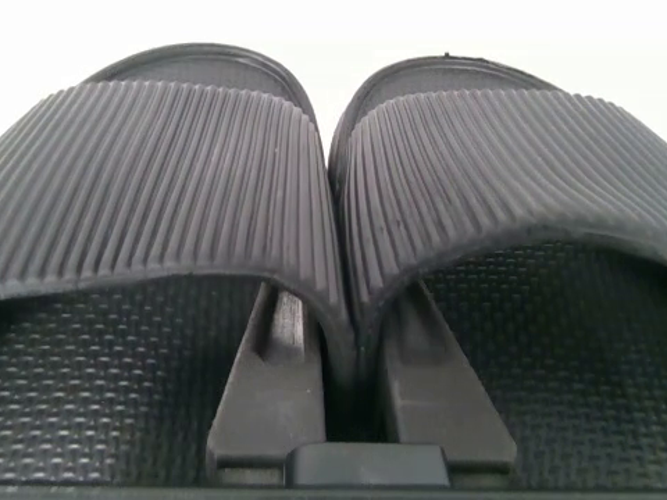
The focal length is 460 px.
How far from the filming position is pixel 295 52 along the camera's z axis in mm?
230

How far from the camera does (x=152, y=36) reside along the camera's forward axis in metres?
0.22

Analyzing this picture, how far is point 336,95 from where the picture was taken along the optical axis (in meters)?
0.25

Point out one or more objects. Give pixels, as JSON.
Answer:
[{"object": "black ribbed straps", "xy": [195, 181]}]

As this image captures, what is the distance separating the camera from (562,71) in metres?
0.26

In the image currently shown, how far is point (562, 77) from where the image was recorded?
26.5cm
